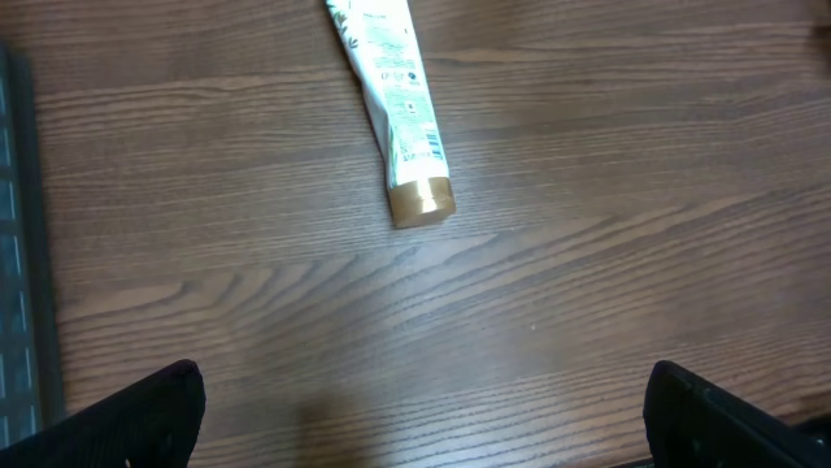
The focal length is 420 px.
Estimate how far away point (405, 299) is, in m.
0.34
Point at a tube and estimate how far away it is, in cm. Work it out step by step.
Position in the image: (373, 21)
Edges: (370, 115), (429, 97)
Span in pixels = √((429 − 370)² + (115 − 97)²) = 62 px
Physical span ≈ 4.7 cm
Depth = focal length × physical span / span in pixels = 420 × 4.7 / 62 = 31.8 cm
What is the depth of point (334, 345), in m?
0.34
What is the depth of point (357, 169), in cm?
34.9
